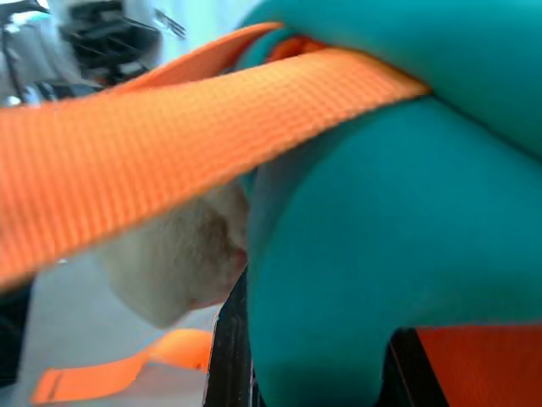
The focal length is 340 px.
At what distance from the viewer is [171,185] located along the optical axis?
42 mm

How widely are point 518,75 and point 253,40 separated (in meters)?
0.042

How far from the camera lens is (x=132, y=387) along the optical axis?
10.57 inches

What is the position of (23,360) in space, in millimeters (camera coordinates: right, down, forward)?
(-228, 148, 309)

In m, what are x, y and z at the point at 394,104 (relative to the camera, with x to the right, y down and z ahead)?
(0.019, -0.015, 0.049)

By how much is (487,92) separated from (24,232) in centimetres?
6.1

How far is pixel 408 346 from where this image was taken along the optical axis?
61 millimetres

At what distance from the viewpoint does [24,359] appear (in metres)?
0.311

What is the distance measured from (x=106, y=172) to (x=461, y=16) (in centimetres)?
5.3

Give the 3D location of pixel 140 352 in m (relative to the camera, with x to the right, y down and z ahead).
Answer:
(-0.111, 0.130, 0.290)

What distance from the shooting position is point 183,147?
0.144ft

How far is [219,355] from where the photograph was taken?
0.061 metres

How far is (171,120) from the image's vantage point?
0.045m

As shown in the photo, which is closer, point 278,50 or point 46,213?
point 46,213

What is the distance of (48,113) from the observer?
4.3cm

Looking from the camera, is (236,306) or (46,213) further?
(236,306)

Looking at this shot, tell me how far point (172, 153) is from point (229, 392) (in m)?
0.041

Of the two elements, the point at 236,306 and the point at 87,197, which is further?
the point at 236,306

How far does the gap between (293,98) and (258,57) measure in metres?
0.017

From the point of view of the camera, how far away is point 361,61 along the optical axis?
0.052 meters
